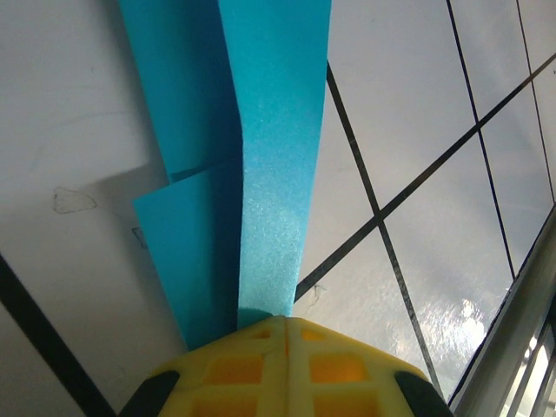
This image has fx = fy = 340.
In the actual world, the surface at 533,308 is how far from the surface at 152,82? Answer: About 0.267 m.
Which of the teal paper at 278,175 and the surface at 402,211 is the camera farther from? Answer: The surface at 402,211.
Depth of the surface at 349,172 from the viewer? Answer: About 0.117 m.
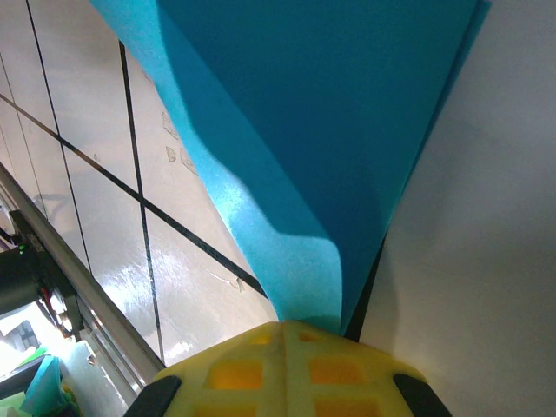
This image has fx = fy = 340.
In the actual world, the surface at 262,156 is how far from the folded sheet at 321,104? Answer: About 0.019 m.
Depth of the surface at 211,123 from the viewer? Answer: About 0.083 m.
